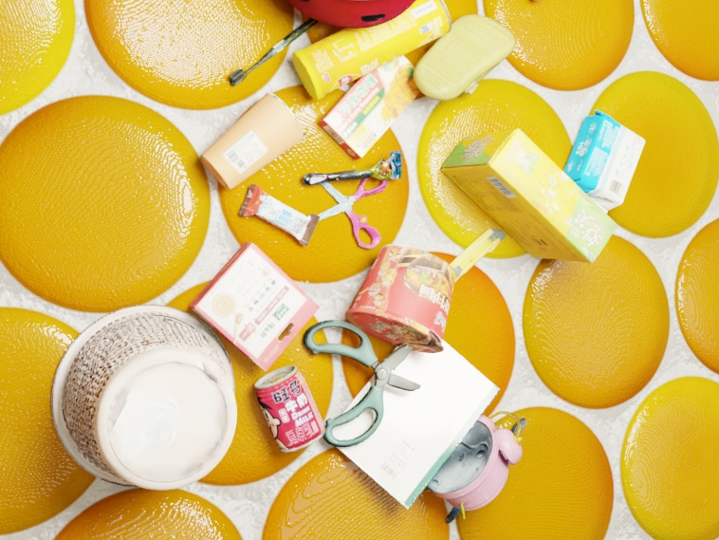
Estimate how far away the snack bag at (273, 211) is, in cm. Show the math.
Edges: (244, 199), (313, 232)
Actual span across the line of sight: about 10.3 cm
Apparent span = sqrt((313 - 244)^2 + (232 - 199)^2) = 76 px
Focal length: about 870 px
Distance = focal length * actual span / apparent span = 870 * 10.3 / 76 = 117.9 cm
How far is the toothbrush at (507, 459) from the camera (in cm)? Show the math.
Edges: (497, 413), (454, 520)
Actual span across the line of sight: about 16.7 cm
Apparent span = sqrt((497 - 454)^2 + (520 - 413)^2) = 115 px
Distance = focal length * actual span / apparent span = 870 * 16.7 / 115 = 126.3 cm
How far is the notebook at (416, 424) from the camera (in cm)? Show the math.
Edges: (467, 359), (366, 475)
Actual span across the line of sight: about 21.0 cm
Apparent span = sqrt((467 - 366)^2 + (475 - 359)^2) = 154 px
Distance = focal length * actual span / apparent span = 870 * 21.0 / 154 = 118.6 cm
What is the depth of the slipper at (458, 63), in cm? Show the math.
Edges: (497, 21), (424, 95)
Actual span across the line of sight: about 14.9 cm
Apparent span = sqrt((497 - 424)^2 + (95 - 21)^2) = 104 px
Distance = focal length * actual span / apparent span = 870 * 14.9 / 104 = 124.6 cm
